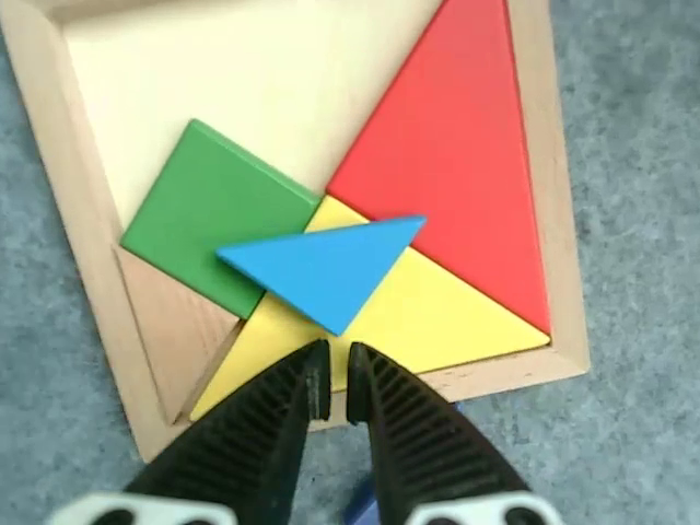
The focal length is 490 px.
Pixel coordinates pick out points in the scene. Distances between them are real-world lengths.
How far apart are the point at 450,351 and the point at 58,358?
0.102 m

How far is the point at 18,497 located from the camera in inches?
5.26

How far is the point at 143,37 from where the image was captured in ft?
0.382

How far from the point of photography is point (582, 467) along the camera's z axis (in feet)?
0.472

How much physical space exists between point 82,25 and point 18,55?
0.016m

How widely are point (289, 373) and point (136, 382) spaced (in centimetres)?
4.5

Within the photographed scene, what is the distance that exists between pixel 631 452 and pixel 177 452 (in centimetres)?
12.7

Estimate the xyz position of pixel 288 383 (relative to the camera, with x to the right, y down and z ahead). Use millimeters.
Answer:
(-16, 26, 106)

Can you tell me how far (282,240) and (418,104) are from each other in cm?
4.4

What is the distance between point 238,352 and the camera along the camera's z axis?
4.86 inches

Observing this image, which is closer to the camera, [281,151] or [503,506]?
[503,506]

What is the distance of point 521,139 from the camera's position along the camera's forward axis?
11.7 cm

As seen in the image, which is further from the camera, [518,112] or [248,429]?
[518,112]

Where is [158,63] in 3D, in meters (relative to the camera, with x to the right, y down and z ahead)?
(-0.049, -0.047, 0.118)

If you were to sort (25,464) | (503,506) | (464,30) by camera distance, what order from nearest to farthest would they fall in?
(503,506) < (464,30) < (25,464)

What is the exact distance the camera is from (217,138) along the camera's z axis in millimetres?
114

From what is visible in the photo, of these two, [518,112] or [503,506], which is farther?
[518,112]

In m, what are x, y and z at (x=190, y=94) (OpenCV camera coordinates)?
(-0.041, -0.040, 0.119)

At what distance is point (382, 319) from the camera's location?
0.123 m

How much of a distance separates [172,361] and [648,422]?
0.436ft

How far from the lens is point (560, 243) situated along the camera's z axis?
0.123 meters

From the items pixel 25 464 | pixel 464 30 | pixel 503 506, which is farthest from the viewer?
pixel 25 464

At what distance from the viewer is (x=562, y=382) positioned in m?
0.140
